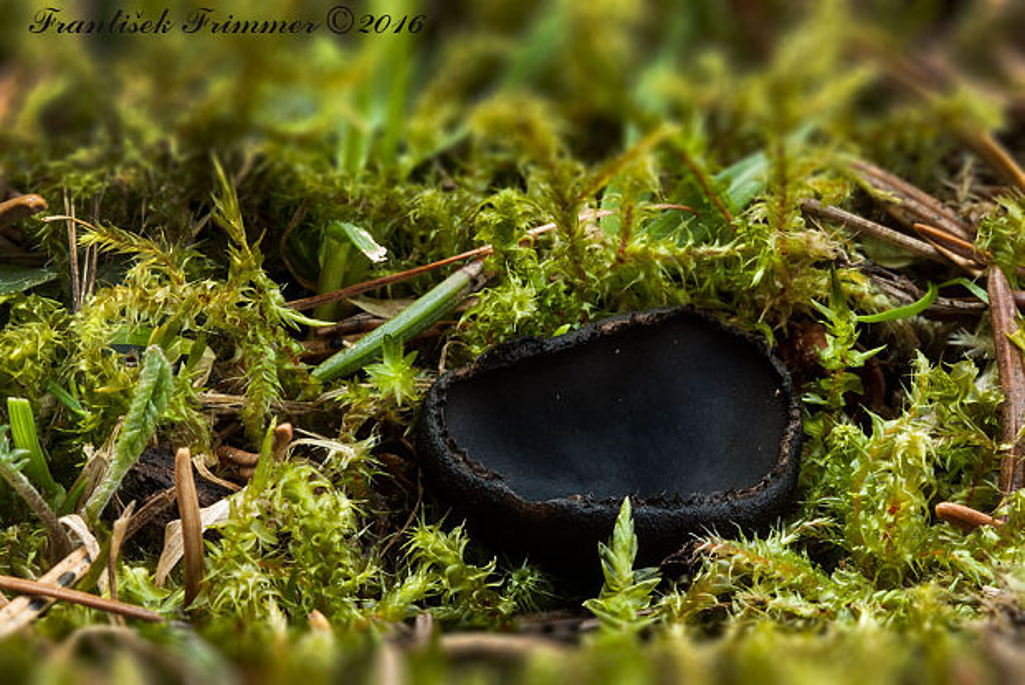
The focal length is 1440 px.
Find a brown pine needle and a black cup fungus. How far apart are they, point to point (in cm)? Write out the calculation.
Brown pine needle: at (420, 268), depth ≈ 10.1 cm
Black cup fungus: at (614, 439), depth ≈ 9.6 cm
Difference in the image plane ≈ 1.8 cm
Depth difference = 10.1 - 9.6 = 0.5 cm
Distance = √(difference in the image plane² + depth difference²) = √(1.8² + 0.5²) = 1.9 cm
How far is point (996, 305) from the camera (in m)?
0.097
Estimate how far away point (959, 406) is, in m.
0.094
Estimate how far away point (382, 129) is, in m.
0.112
